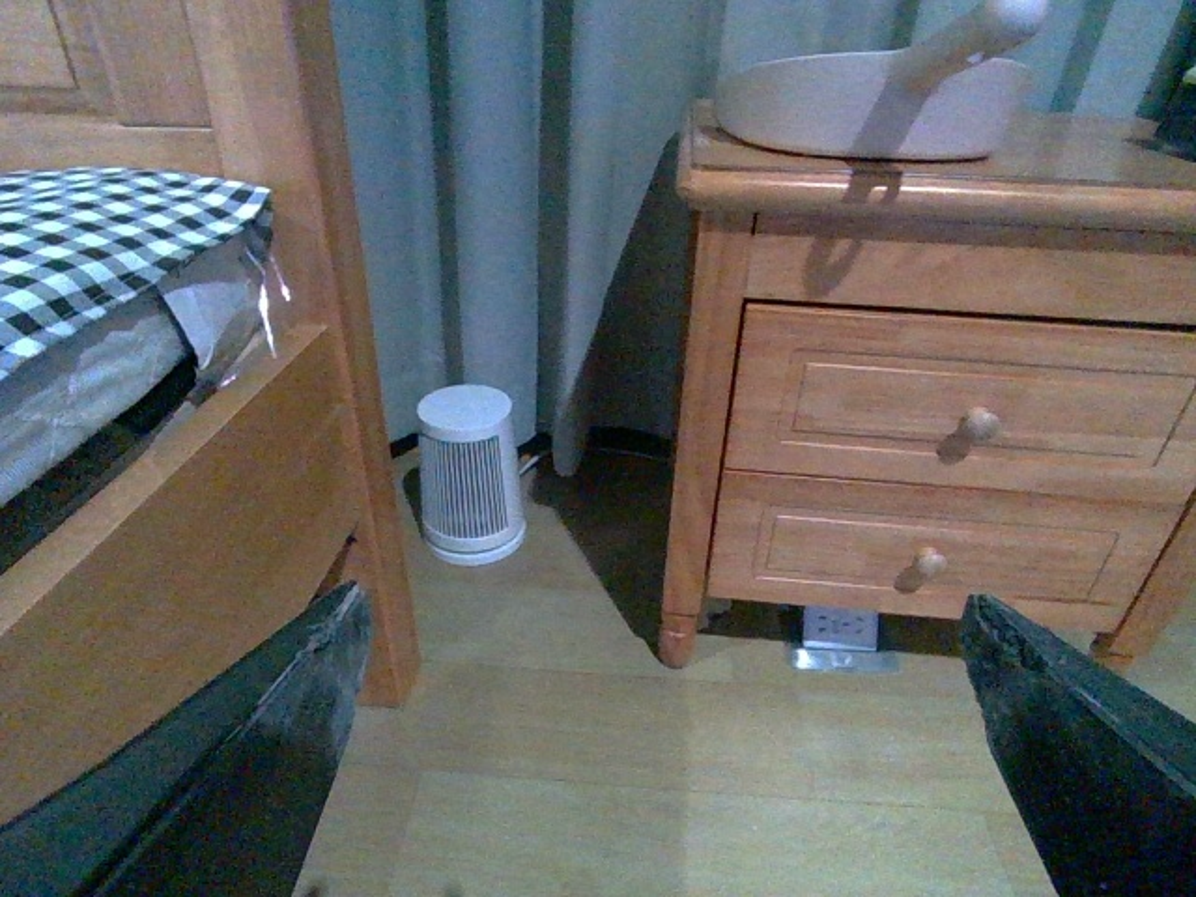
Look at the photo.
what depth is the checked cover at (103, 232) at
~35 cm
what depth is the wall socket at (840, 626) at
~80 cm
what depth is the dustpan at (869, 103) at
~50 cm
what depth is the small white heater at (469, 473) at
~85 cm
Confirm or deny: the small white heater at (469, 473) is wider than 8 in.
nope
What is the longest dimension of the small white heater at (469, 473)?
~22 cm
